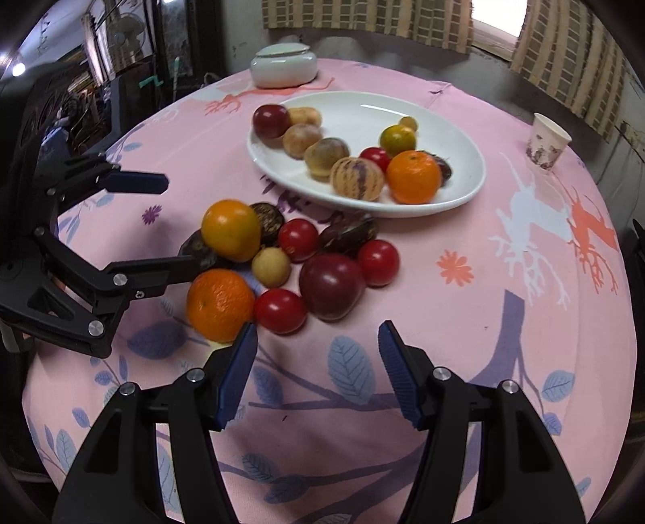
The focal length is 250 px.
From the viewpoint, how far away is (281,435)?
11.8 centimetres

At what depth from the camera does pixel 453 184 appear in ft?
0.708

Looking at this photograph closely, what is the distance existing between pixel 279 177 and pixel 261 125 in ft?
0.290

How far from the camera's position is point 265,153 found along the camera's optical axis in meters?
0.231

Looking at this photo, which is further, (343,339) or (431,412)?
(343,339)

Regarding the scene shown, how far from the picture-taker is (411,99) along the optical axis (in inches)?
13.57

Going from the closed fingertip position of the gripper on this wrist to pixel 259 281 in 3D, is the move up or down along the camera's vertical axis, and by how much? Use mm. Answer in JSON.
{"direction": "up", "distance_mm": 25}

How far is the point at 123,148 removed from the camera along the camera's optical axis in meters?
0.297

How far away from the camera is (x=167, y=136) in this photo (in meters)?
0.304

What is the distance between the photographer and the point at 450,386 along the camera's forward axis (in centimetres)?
6.8

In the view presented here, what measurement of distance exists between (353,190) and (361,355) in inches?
4.51

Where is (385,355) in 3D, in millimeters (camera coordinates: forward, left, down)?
(108, -31, 44)

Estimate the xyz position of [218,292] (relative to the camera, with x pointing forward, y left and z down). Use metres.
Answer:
(0.130, 0.056, 0.017)

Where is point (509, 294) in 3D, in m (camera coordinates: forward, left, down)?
(0.160, -0.157, 0.026)

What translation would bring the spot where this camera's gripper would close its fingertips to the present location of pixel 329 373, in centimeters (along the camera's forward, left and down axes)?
(1.1, -0.5, 3.0)

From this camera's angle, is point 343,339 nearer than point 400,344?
No

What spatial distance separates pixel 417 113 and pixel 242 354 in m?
0.352

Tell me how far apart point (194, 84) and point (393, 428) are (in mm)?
1681

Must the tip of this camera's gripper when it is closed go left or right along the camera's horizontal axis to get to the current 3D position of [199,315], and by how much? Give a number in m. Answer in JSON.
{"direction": "left", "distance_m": 0.072}

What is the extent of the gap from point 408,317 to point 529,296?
12.1 centimetres

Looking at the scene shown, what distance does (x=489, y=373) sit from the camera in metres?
0.130

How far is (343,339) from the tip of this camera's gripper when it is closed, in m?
0.029

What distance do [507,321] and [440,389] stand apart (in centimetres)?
13.1

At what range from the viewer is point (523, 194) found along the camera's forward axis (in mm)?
224

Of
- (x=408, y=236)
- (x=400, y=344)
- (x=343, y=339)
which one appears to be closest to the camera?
(x=400, y=344)

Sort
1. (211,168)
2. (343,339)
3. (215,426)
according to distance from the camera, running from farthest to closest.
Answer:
(211,168), (343,339), (215,426)

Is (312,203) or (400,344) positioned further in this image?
(312,203)
